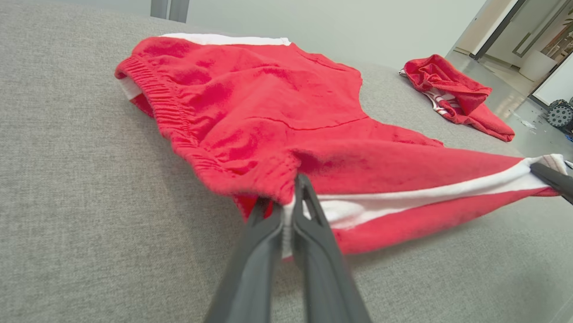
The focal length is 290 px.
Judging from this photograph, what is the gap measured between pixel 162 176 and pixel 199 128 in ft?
0.124

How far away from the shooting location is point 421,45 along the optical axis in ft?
3.294

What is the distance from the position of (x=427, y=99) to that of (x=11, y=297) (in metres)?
0.564

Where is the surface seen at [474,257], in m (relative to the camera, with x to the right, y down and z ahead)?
(0.168, 0.086, 0.252)

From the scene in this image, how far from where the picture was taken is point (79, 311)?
0.382 feet

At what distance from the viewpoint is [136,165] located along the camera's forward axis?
17.4 cm

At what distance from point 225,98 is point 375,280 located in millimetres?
172

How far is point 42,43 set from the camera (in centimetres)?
22.2

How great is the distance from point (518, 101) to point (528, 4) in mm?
1491

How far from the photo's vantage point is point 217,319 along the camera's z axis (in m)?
0.053

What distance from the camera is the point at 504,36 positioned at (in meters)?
3.829

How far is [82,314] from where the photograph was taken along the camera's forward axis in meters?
0.116

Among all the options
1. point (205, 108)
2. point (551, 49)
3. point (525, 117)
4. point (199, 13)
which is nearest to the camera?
point (205, 108)

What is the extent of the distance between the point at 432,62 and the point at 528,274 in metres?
0.392

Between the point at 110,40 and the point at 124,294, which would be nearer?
the point at 124,294

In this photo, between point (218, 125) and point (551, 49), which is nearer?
point (218, 125)

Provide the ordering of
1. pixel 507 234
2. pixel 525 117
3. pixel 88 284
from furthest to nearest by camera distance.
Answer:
pixel 525 117, pixel 507 234, pixel 88 284

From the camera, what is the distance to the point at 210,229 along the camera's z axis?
0.165 m

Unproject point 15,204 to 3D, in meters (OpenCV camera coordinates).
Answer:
(-0.133, 0.021, 0.132)

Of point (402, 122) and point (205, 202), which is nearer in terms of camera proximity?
point (205, 202)

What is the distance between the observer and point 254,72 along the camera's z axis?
275 mm

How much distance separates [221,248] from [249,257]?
0.328ft

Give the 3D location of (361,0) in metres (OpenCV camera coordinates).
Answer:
(0.207, -0.444, 0.789)
